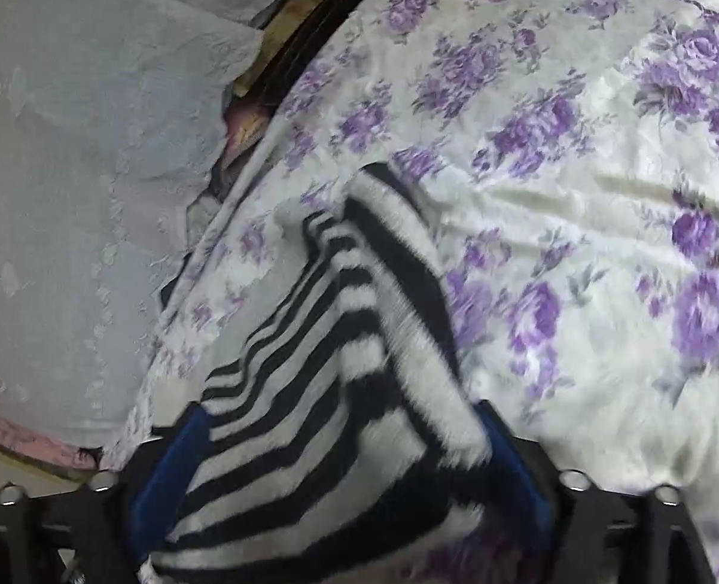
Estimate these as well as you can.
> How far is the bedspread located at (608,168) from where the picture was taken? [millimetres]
~98 millimetres
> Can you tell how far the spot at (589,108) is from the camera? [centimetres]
~11.1 centimetres
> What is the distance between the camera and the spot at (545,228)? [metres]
~0.113 metres
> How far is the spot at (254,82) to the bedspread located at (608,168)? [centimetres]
~49.1 centimetres
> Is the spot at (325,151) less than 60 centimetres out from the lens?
Yep
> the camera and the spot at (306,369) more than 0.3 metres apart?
Nope
